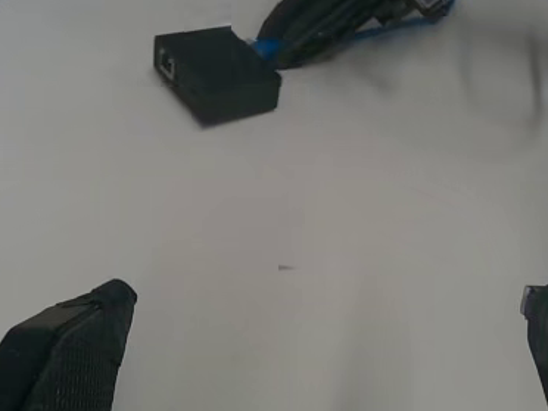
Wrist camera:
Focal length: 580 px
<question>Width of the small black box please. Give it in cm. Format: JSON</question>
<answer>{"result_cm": 5.2}</answer>
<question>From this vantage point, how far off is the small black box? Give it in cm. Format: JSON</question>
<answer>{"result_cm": 27.6}</answer>
